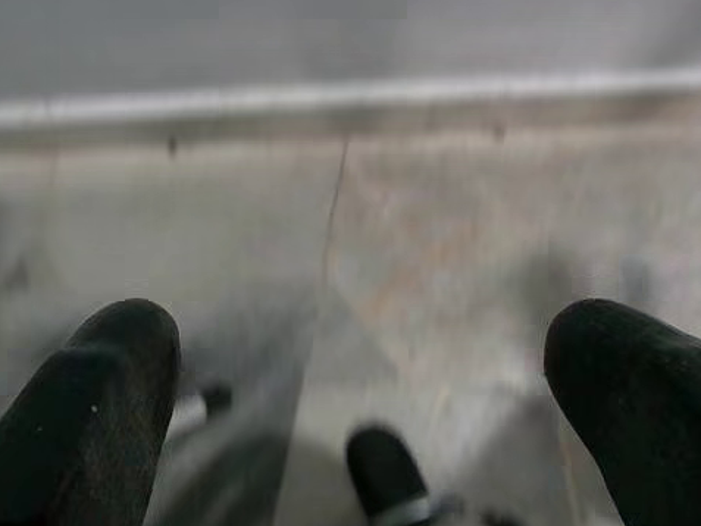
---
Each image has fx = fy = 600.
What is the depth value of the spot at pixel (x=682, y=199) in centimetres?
Approx. 69.5 centimeters.
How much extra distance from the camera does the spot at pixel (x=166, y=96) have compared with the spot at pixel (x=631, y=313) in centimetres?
Approx. 55.7 centimeters.
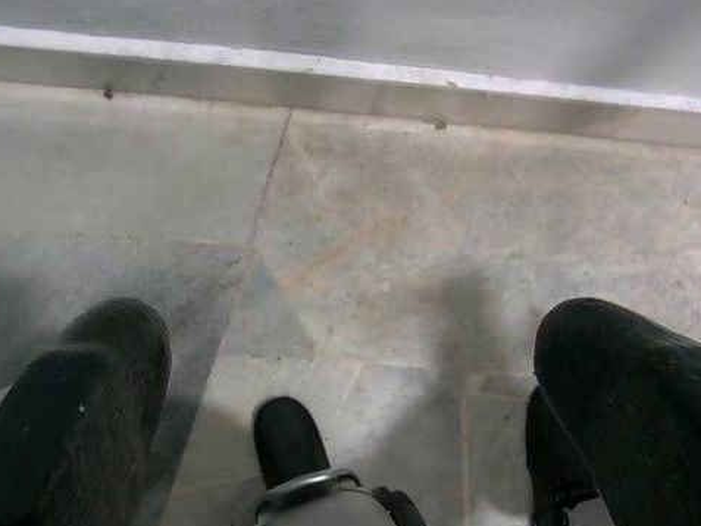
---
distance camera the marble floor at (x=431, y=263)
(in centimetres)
Approx. 69.4 centimeters.
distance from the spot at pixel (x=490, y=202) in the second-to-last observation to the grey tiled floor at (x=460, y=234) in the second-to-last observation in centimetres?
Approx. 5.2 centimeters.
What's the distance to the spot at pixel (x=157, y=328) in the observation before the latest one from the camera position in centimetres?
Approx. 9.2 centimeters.
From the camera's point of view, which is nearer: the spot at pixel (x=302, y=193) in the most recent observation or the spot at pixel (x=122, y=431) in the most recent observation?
The spot at pixel (x=122, y=431) in the most recent observation.
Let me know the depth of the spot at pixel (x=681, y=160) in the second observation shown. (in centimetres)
Approx. 75.1 centimeters.
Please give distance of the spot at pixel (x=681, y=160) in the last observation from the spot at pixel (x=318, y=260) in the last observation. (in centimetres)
Approx. 46.3 centimeters.
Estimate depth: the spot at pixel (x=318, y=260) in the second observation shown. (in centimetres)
Approx. 68.3 centimeters.
